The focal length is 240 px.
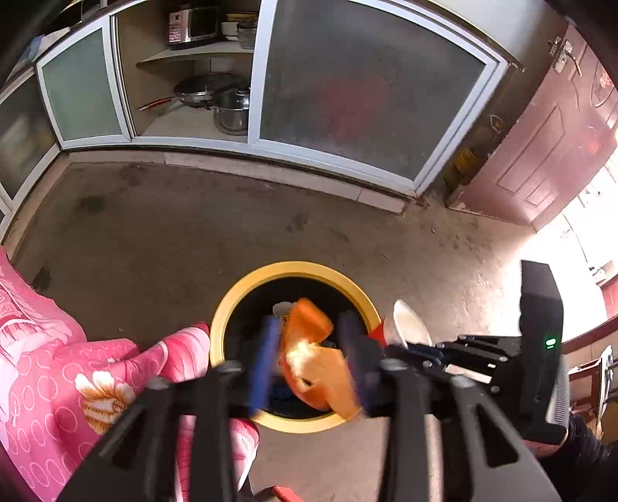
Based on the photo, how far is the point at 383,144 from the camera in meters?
0.639

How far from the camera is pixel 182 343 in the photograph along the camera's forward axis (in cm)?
19.9

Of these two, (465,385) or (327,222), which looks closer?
(465,385)

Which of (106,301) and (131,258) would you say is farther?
(131,258)

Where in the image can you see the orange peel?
[313, 355]

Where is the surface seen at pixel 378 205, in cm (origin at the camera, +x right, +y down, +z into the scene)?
(26.8, -22.2, 87.2)

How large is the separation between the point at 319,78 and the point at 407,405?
678 millimetres

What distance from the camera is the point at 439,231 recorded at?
2.965 feet

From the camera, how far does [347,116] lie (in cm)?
57.9

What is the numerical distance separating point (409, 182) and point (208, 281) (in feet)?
2.367

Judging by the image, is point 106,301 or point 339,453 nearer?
point 339,453

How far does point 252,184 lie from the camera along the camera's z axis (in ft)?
2.703

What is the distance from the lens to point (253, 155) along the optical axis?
0.712 meters

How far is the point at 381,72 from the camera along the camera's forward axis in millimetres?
436

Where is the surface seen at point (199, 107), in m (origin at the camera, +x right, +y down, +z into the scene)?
(-0.484, -0.687, 0.801)

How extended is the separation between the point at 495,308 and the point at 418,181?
2.159 feet

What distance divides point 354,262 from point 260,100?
576mm

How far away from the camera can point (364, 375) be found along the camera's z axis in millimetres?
76

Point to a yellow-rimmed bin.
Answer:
(247, 288)
